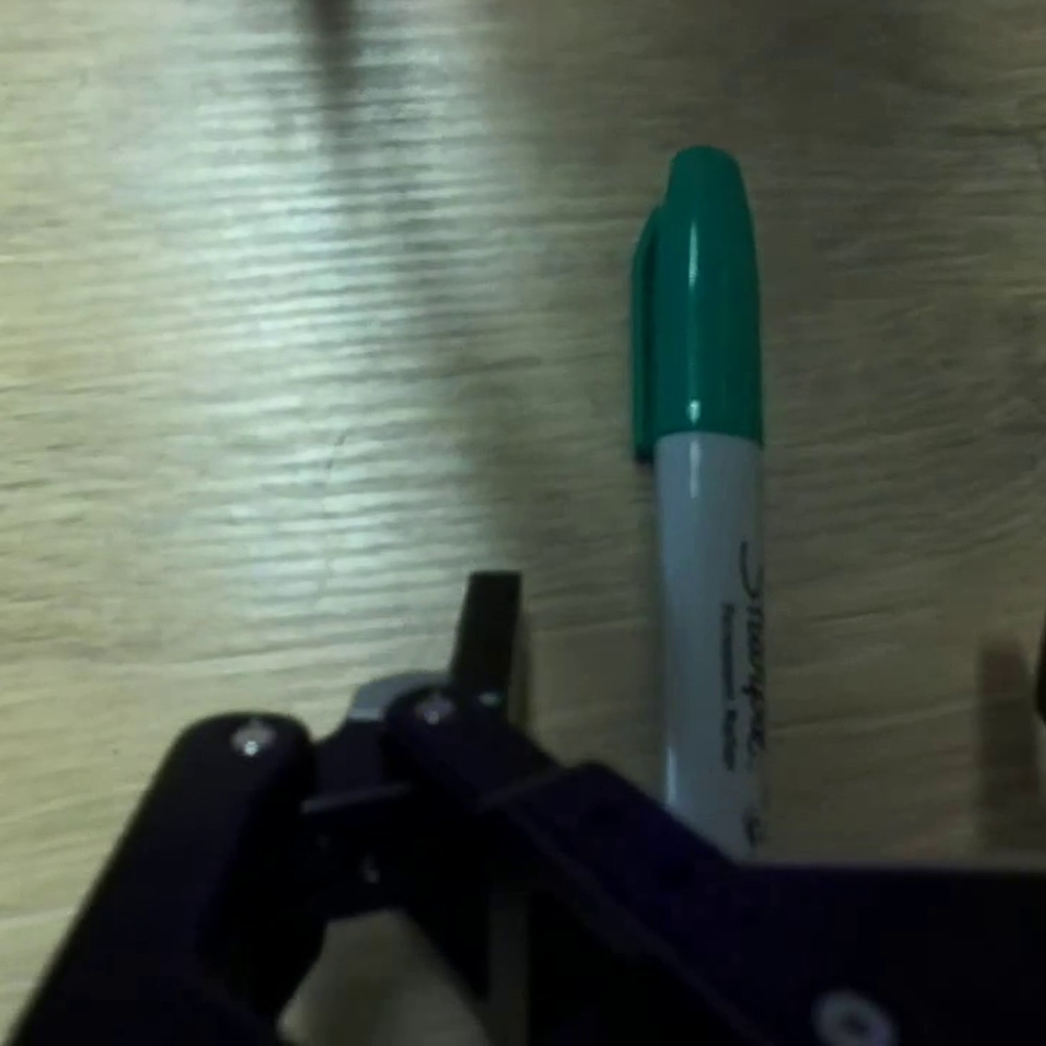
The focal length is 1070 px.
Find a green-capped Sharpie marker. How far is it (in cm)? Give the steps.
Location: (693, 263)
Opposite edges: (658, 503), (762, 501)
Size in the image = sqrt((762 - 658)^2 + (503 - 501)^2) = 104 px
Real size ≈ 1.7 cm
Depth = focal length * real size / size in the image = 1070 * 1.7 / 104 = 17.5 cm
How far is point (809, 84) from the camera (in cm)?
20.5
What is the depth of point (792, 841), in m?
0.176
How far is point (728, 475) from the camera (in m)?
0.169
